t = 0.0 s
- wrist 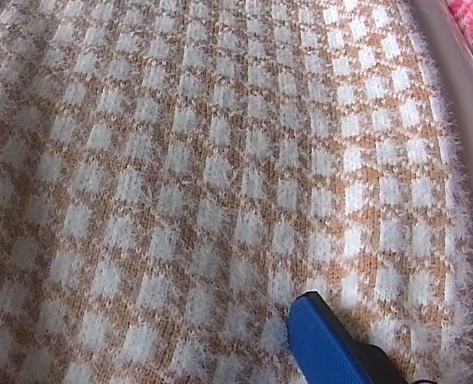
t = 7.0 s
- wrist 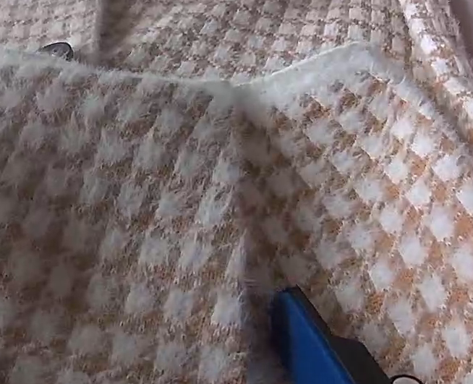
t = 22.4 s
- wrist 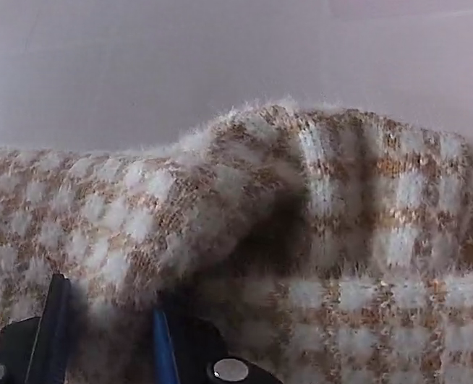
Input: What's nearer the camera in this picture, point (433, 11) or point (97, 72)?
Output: point (433, 11)
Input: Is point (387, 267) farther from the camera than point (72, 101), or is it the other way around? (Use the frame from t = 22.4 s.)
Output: point (72, 101)
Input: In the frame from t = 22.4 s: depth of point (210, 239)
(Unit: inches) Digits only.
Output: 4.2
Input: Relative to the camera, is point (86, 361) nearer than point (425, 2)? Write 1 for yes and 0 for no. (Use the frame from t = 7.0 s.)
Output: 1
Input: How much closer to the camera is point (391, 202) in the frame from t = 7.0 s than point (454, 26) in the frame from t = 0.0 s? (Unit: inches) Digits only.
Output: 2.6
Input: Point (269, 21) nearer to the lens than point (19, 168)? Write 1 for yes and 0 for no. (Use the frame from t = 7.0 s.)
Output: 0
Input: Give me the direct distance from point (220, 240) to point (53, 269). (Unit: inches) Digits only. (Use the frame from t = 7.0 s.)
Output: 1.7
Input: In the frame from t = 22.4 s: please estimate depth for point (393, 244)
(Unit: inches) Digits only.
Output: 4.3
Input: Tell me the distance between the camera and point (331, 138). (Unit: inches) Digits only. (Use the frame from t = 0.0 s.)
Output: 5.5
